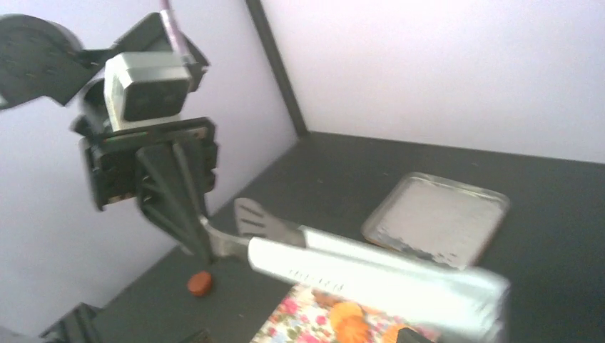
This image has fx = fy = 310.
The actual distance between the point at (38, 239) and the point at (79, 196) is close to 102 mm.
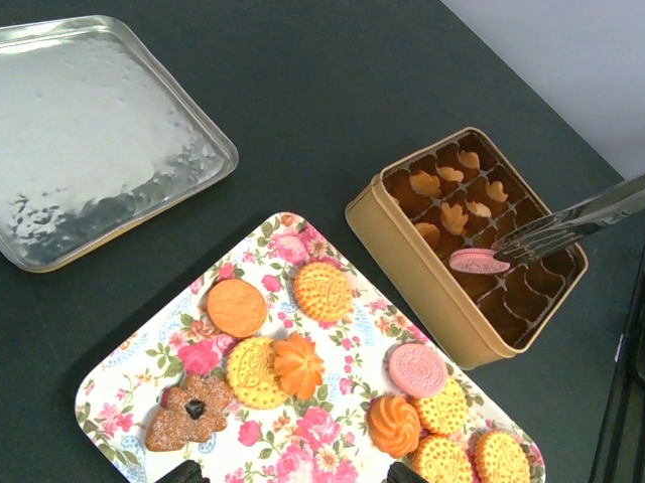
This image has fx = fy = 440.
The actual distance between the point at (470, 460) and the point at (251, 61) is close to 406 mm.
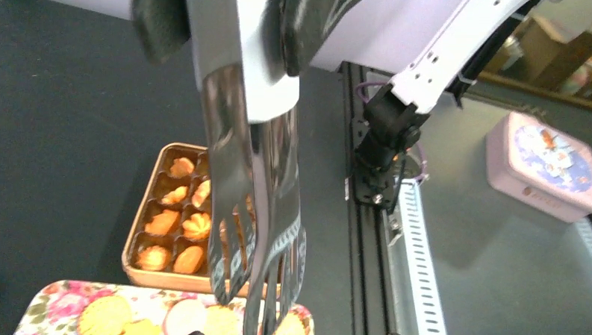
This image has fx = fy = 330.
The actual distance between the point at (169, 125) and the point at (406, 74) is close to 373 mm.
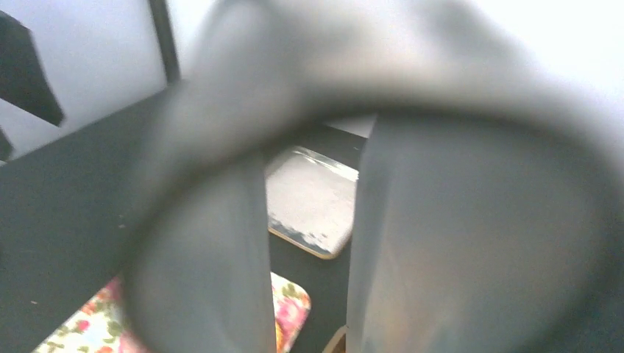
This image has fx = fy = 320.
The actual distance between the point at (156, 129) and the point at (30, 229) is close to 274 mm.
